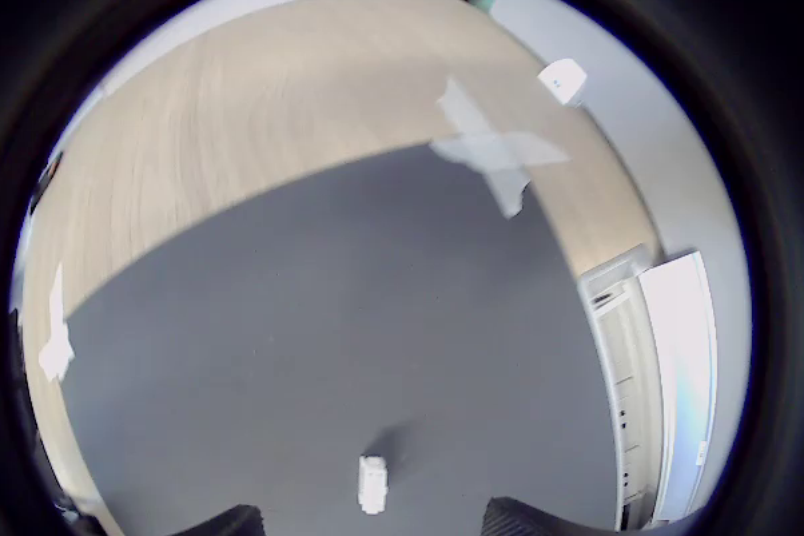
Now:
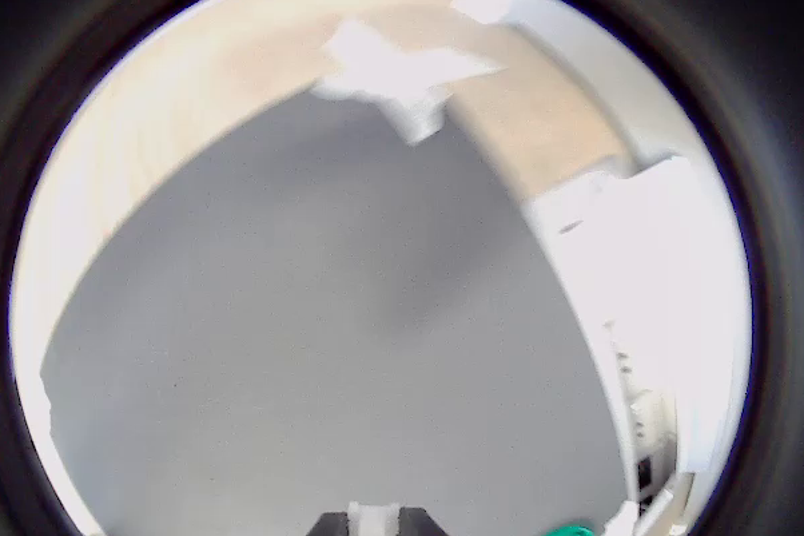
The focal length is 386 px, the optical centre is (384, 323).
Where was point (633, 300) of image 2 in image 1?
[639, 366]
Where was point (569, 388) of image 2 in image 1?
[584, 427]
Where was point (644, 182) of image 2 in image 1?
[666, 272]
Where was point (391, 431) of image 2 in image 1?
[454, 443]
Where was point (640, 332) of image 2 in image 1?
[640, 392]
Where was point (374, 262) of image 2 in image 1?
[465, 308]
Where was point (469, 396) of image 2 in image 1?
[514, 422]
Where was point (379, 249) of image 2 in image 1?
[470, 298]
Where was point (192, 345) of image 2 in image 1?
[294, 345]
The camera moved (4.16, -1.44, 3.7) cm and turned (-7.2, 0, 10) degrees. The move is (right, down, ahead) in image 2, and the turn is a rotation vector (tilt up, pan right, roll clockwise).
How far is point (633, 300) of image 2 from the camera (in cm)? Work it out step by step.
Match in image 1: (639, 366)
Lens distortion: too large to triangulate
Depth by eye ≈ 18.3 cm
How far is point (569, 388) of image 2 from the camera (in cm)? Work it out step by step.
Match in image 1: (584, 427)
Lens distortion: too large to triangulate
Depth by eye ≈ 16.7 cm
